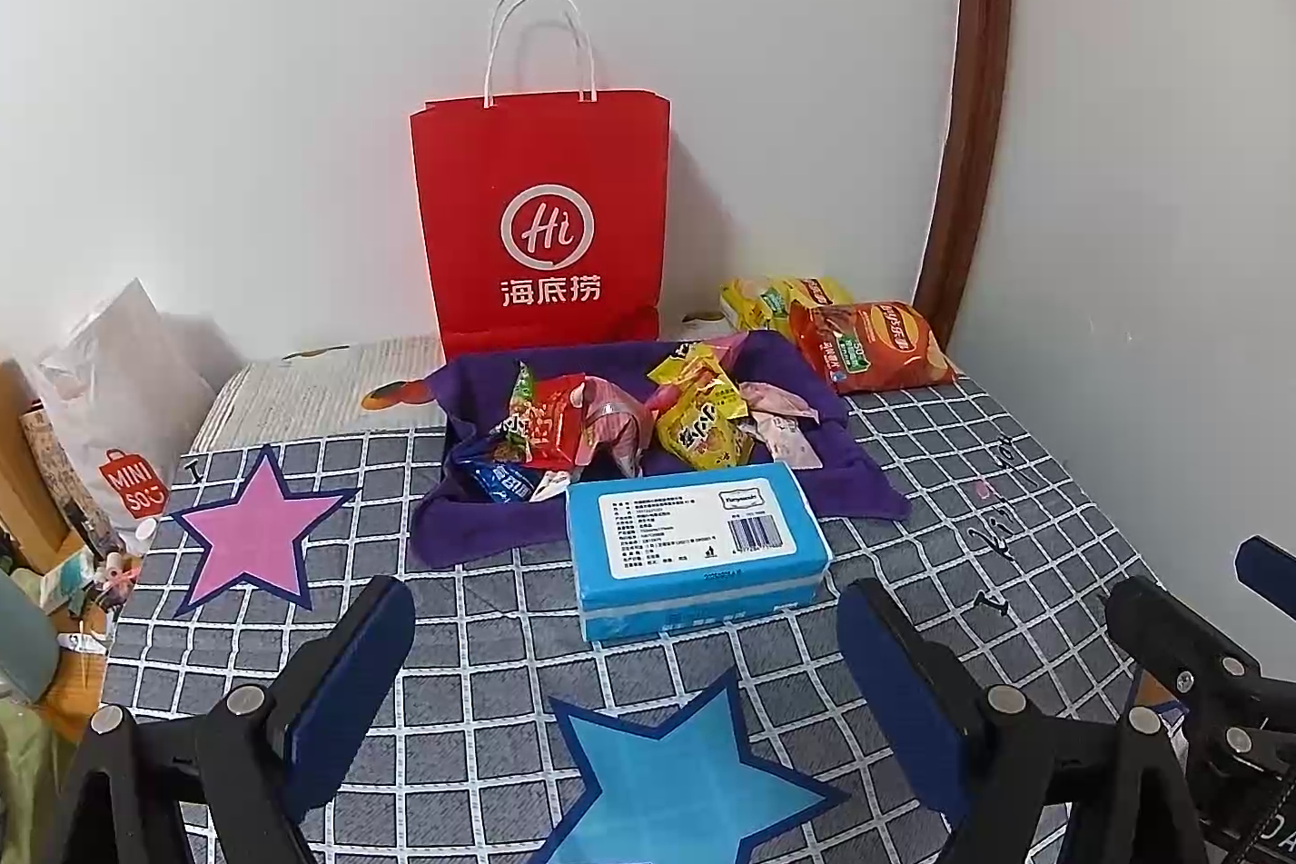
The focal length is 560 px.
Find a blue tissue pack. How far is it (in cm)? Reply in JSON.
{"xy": [707, 545], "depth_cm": 32.1}
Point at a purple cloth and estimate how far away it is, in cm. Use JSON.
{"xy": [455, 525], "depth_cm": 36.7}
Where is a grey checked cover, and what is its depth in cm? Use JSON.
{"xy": [460, 779], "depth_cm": 24.8}
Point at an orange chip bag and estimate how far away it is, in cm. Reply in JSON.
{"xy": [869, 344], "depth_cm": 53.9}
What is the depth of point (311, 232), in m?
0.52
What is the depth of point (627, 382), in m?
0.54
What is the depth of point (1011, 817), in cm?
4.4
